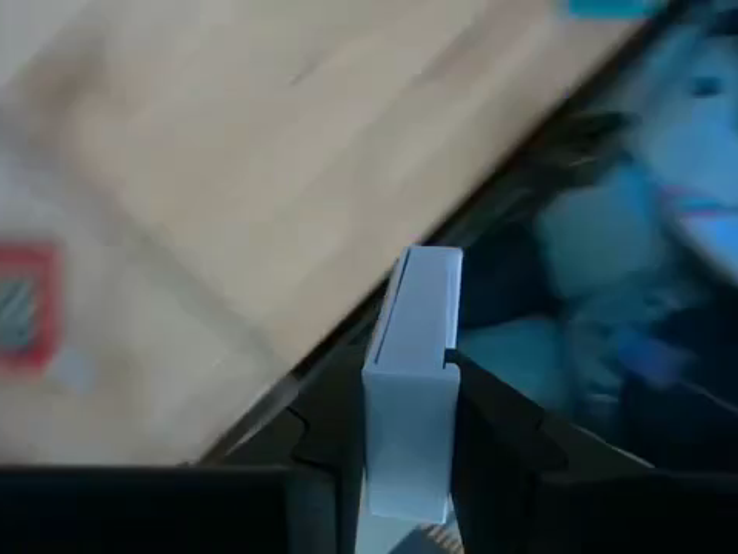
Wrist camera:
### Determine whether the spot at pixel [352, 134] is positioned farther from the camera than the spot at pixel [648, 448]. Write 1 for yes and 0 for no.
0

### Along the viewing direction, how far away is the spot at pixel [346, 462]? Reply in plain English.
Maybe 6.7 cm.

### Estimate depth: the spot at pixel [234, 350]. Reply in plain English.
That's 33.0 cm.

### camera to the spot at pixel [31, 425] distance pls
Reply in plain English.
Approximately 28.5 cm.

### I'd like to know the distance between the spot at pixel [382, 59] and the spot at pixel [322, 174]. Reply in plain English.
Around 7.8 cm, point to point.

### For this image, determine the depth of the spot at pixel [382, 59]. Reply in plain English.
Around 30.2 cm.

